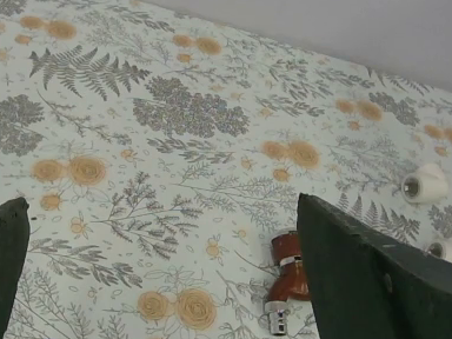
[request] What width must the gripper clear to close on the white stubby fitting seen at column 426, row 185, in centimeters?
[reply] 5.8 centimeters
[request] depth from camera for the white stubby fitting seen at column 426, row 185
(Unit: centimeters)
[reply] 56.4 centimeters
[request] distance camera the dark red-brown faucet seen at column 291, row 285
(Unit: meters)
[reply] 0.442 meters
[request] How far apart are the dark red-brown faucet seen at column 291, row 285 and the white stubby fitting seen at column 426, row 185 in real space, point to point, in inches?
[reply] 9.9 inches
